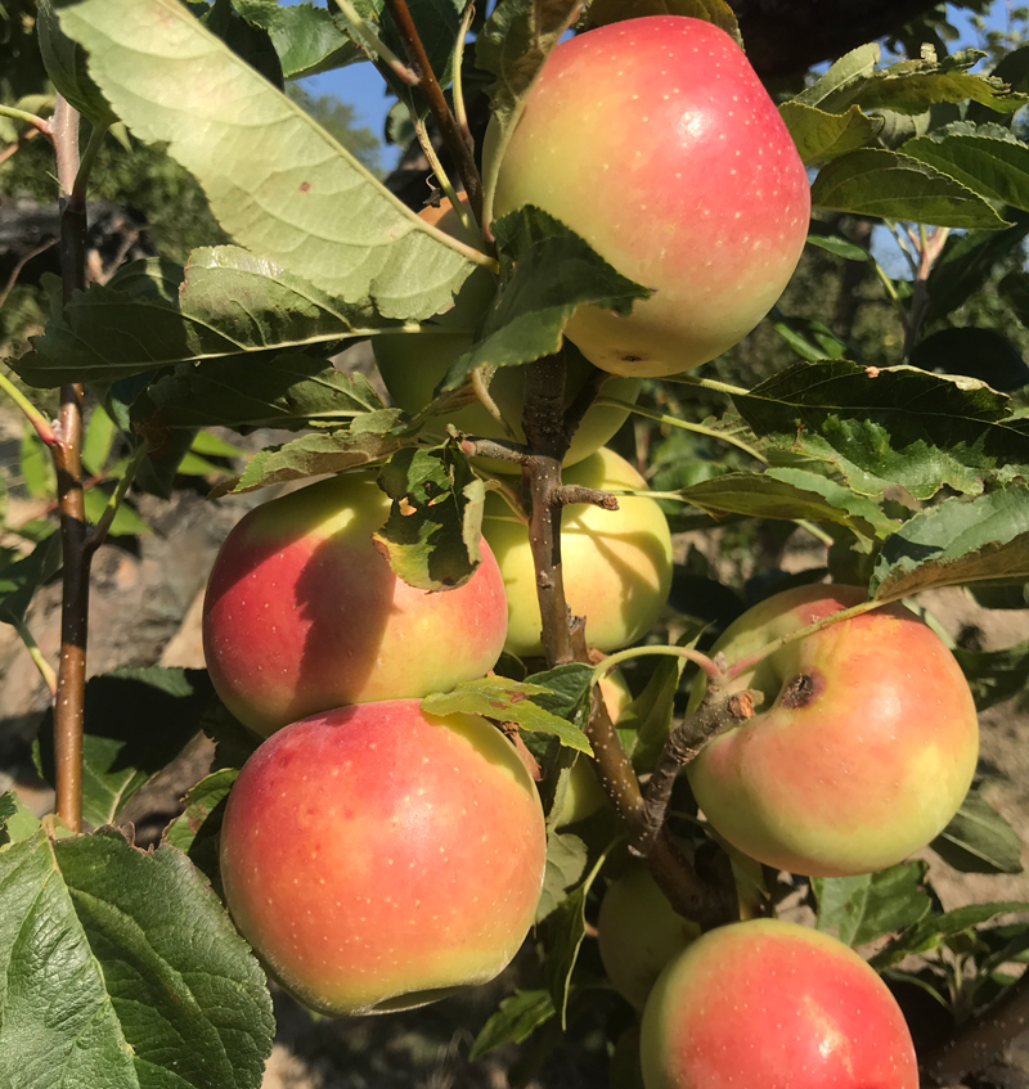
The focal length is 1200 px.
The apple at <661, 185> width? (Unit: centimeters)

7.3

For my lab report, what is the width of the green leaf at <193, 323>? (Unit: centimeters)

3.7

